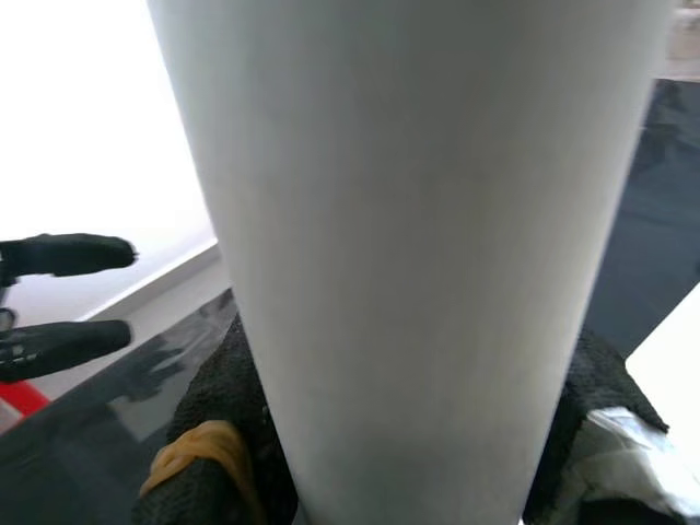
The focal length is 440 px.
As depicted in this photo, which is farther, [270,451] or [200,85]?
[270,451]

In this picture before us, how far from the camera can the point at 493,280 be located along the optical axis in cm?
4.5

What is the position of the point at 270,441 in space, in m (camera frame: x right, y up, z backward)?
(-0.011, -0.025, -0.062)

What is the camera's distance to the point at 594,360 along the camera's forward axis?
0.064m

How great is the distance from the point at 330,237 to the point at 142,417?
212mm

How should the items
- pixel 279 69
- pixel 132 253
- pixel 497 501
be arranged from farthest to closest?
1. pixel 132 253
2. pixel 497 501
3. pixel 279 69

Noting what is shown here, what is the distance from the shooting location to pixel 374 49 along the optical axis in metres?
0.035

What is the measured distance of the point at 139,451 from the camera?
7.79 inches

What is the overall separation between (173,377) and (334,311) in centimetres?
21.3

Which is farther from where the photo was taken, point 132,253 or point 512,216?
point 132,253

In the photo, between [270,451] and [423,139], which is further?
[270,451]

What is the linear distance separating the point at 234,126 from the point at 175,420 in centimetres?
4.3

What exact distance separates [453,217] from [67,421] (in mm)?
243

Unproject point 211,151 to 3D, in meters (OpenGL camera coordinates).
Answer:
(-0.014, 0.012, -0.044)

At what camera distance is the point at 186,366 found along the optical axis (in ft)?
0.781

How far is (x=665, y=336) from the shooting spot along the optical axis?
8.31 inches

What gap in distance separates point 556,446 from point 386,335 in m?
0.033

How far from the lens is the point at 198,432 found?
0.060 meters

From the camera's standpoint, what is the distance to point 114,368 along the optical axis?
9.50 inches

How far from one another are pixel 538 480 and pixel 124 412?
0.211 metres

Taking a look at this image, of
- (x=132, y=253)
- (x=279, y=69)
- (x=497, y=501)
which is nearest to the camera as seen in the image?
(x=279, y=69)

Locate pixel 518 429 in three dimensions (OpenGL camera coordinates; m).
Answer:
(0.021, -0.020, -0.055)

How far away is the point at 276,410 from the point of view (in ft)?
0.185
